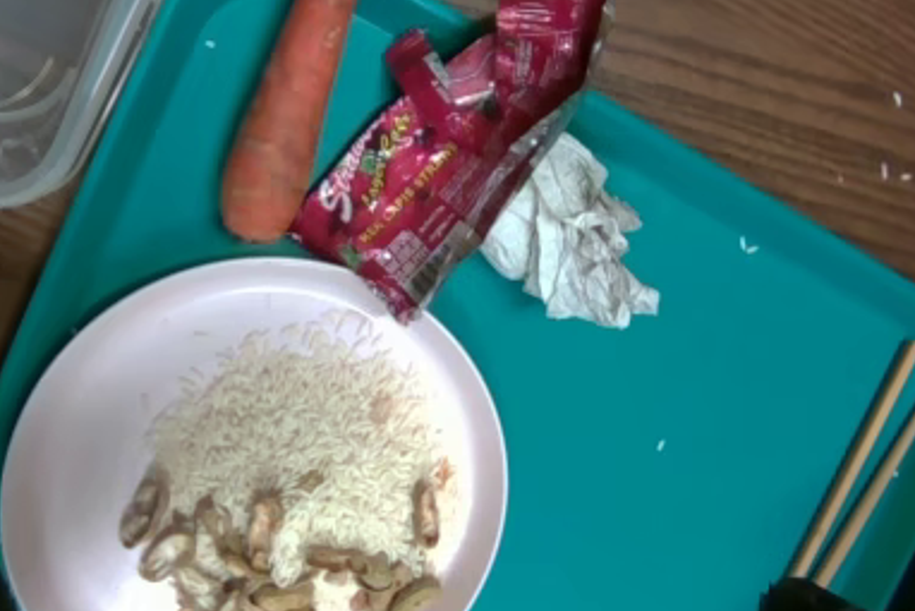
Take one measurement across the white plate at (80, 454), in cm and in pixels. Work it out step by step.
Real size ≈ 18.7 cm
Opposite edges: (1, 497), (504, 497)
Size in the image = 504 − 1 = 503 px
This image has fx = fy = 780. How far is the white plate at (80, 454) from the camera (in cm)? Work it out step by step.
Depth = focal length × real size ÷ size in the image = 780 × 18.7 ÷ 503 = 29.0 cm
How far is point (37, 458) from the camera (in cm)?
26.9
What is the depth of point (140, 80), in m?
0.259
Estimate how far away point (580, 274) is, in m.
0.283
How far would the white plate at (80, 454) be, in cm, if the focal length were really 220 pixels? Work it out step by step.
Depth = focal length × real size ÷ size in the image = 220 × 18.7 ÷ 503 = 8.2 cm
